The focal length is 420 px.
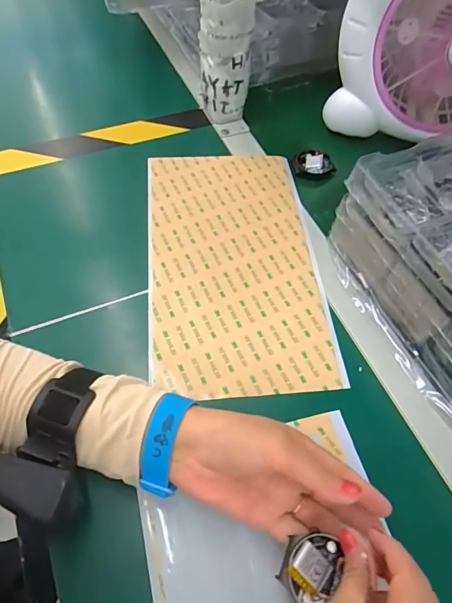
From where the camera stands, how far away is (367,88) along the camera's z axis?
493 millimetres

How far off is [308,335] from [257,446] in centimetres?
15.5

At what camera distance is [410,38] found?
1.489 feet

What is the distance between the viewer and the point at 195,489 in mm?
260

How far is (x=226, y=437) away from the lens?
0.25 metres

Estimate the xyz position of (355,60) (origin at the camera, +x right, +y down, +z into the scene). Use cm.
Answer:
(14.8, -27.6, 47.6)

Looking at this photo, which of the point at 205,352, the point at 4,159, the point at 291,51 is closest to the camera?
the point at 205,352

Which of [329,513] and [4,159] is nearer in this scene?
[329,513]

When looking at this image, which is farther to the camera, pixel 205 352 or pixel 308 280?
pixel 308 280

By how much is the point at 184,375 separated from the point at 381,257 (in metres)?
0.20

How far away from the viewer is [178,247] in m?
0.43

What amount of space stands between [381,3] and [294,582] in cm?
52.1

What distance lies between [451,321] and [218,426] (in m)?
0.20

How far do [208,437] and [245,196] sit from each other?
0.30m

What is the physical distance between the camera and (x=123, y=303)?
1.281ft

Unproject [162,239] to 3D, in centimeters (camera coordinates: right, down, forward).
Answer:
(-6.6, -6.5, 43.0)

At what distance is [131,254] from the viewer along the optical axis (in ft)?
1.83

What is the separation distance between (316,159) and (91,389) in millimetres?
383

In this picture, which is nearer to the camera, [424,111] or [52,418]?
[52,418]

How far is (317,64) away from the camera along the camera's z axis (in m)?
0.57

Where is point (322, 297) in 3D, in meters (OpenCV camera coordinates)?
(0.093, -0.004, 0.401)

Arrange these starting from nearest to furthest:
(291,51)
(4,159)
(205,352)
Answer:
(205,352) < (4,159) < (291,51)

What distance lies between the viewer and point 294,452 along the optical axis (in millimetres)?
251
